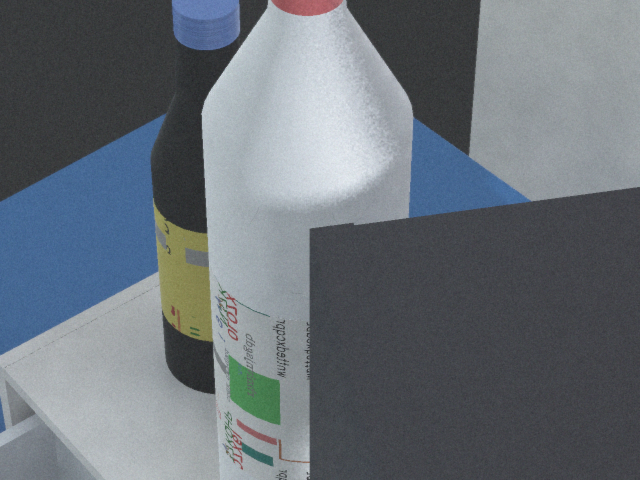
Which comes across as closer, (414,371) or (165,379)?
(414,371)

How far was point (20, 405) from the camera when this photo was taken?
3.398 ft

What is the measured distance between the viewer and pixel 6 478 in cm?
104.0

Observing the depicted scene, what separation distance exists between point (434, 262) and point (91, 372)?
1.741 feet

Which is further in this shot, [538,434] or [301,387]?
[301,387]

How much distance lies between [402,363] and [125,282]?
0.827 metres

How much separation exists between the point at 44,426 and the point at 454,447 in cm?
60.8

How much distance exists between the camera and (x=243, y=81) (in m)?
0.769

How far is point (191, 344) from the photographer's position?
0.975 m

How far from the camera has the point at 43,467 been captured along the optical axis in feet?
3.462

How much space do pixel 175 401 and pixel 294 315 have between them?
193 millimetres

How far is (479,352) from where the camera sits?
0.480 m

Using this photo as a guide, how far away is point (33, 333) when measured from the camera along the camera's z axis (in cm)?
125.6

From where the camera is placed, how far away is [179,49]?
0.869 metres

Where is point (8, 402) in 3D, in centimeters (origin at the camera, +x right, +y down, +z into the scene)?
(-16.7, 8.7, 102.8)

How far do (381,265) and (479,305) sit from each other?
29 millimetres

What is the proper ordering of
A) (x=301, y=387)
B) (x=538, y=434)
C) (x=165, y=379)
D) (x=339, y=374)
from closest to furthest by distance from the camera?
(x=538, y=434), (x=339, y=374), (x=301, y=387), (x=165, y=379)

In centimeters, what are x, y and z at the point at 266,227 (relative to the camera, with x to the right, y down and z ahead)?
(-2.2, -0.5, 78.7)

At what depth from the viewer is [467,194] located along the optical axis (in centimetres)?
135.4

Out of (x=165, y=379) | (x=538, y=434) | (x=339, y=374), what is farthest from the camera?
(x=165, y=379)

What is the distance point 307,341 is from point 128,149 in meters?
0.584

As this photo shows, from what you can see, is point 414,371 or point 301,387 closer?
point 414,371

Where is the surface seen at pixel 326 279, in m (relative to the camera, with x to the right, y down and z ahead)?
(0.002, 0.010, 0.497)
